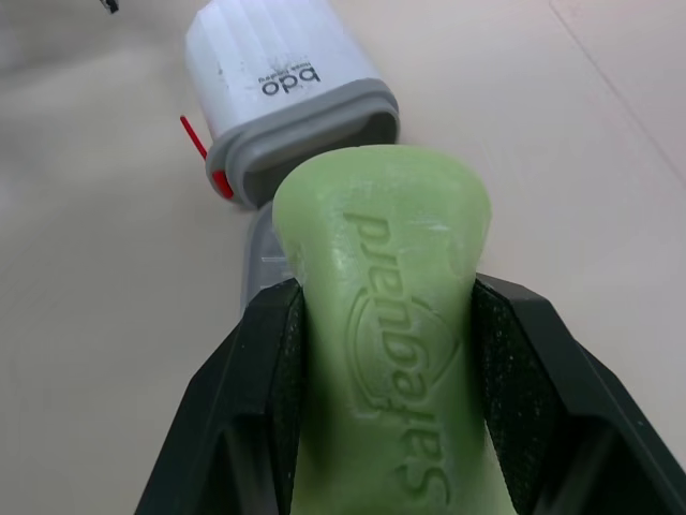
Tell me the distance between the camera and the spot at pixel [250, 253]. Give it in inches.
about 6.4 inches

camera to the green soap bar at pixel [387, 322] distance pls
Give it in inches.
about 3.1 inches

What's the z-distance of the spot at pixel [403, 412] from the camera, in inches?
about 2.9 inches

Distance between the spot at pixel [250, 253] and the green soap bar at pixel [387, 322] please
Give it in inches.
about 3.8 inches

